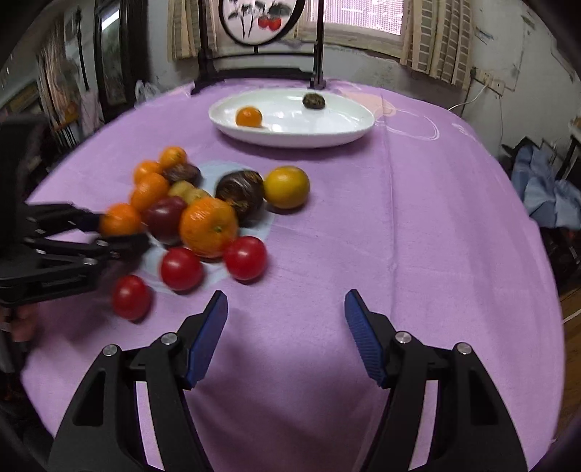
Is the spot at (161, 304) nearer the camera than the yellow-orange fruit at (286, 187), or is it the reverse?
Closer: the spot at (161, 304)
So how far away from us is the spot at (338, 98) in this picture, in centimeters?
I'd say 35.4cm.
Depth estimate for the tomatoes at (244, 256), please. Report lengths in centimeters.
14.0cm, roughly.
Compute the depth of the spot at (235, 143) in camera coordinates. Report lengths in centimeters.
27.5cm or so.
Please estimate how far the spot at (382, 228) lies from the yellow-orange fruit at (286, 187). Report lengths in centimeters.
The distance is about 8.9cm.
